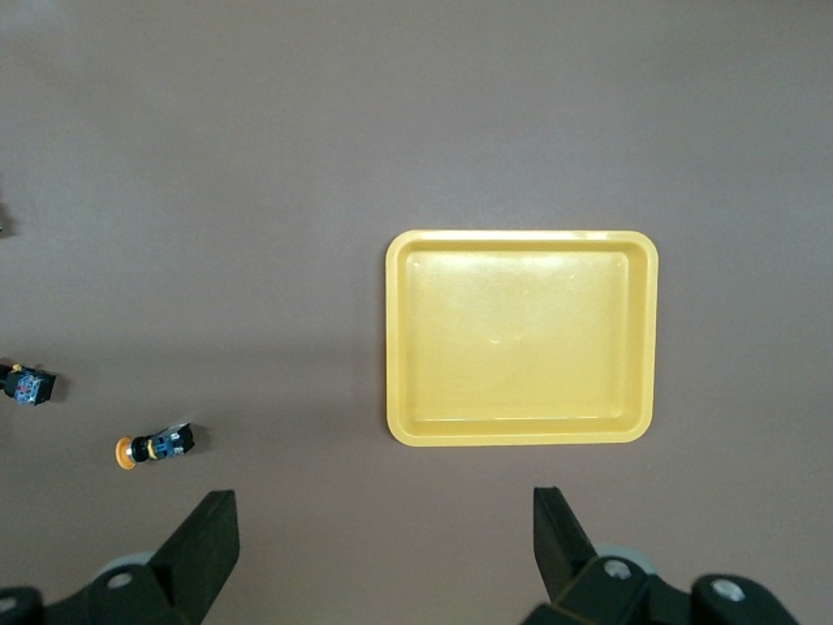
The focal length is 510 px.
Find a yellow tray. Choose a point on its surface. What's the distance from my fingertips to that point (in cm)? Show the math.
Where the fingertips would meet: at (386, 498), depth ≈ 16.4 cm
Yellow tray: at (522, 332), depth ≈ 64.1 cm
Ahead = object depth − fingertip depth = 64.1 − 16.4 = 47.7 cm
Right of the fingertips ≈ 14.2 cm
Down from the fingertips ≈ -3.7 cm
Straight-line distance = √(ahead² + right² + down²) = √(47.7² + 14.2² + (-3.7)²) = 49.9 cm
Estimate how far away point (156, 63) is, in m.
0.59
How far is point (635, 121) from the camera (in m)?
0.62
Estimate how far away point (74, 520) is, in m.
0.64
